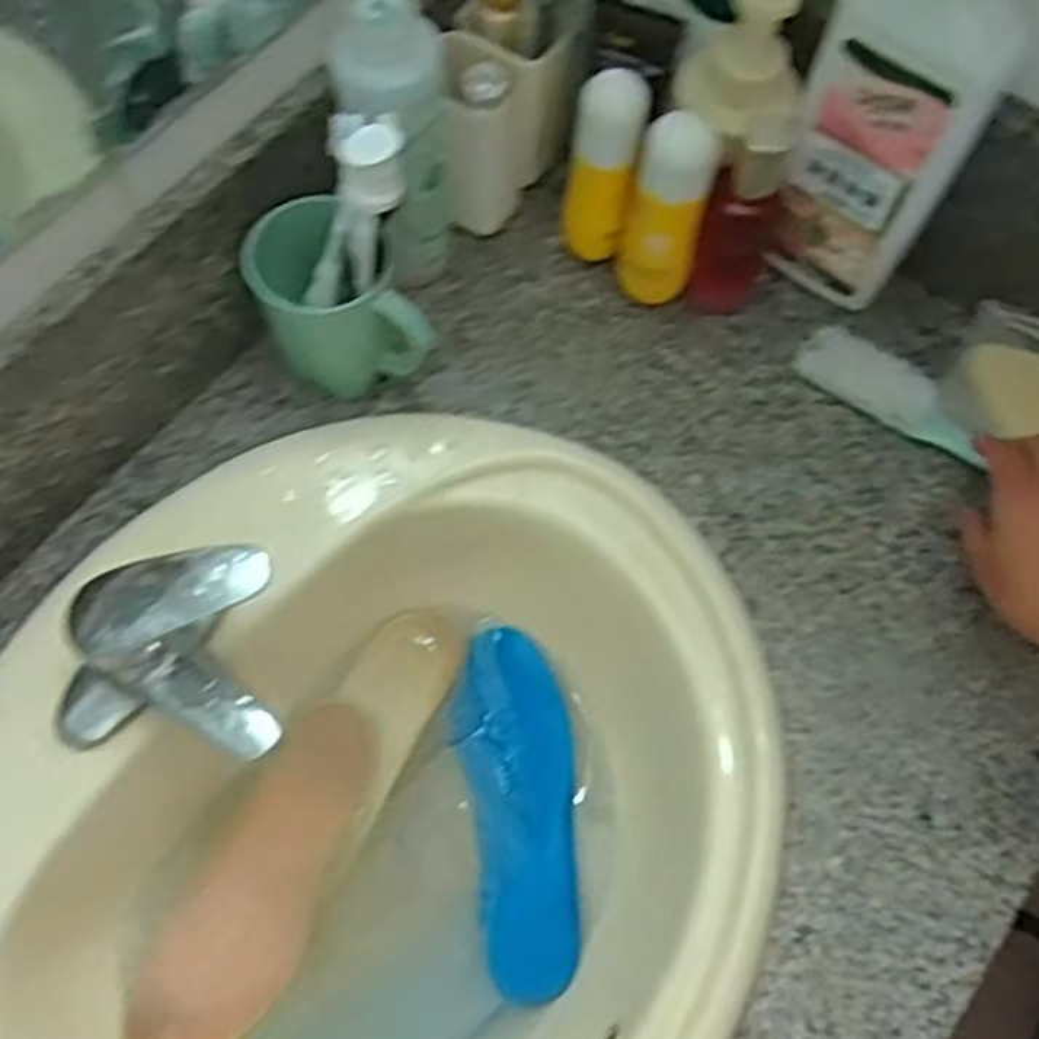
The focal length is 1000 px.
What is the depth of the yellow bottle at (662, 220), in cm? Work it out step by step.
Endpoints: (691, 111), (643, 303)
Real size ≈ 12.8 cm
Size in the image = √((691 - 643)² + (303 - 111)²) = 198 px
Distance from the camera = focal length × real size / size in the image = 1000 × 12.8 / 198 = 64.6 cm
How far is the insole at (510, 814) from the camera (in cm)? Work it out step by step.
Endpoints: (494, 625), (553, 1001)
Real size ≈ 25.1 cm
Size in the image = √((553 - 494)² + (1001 - 625)²) = 381 px
Distance from the camera = focal length × real size / size in the image = 1000 × 25.1 / 381 = 65.9 cm
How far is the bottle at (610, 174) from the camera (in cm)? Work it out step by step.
Endpoints: (623, 68), (577, 258)
Real size ≈ 12.9 cm
Size in the image = √((623 - 577)² + (258 - 68)²) = 195 px
Distance from the camera = focal length × real size / size in the image = 1000 × 12.9 / 195 = 66.2 cm
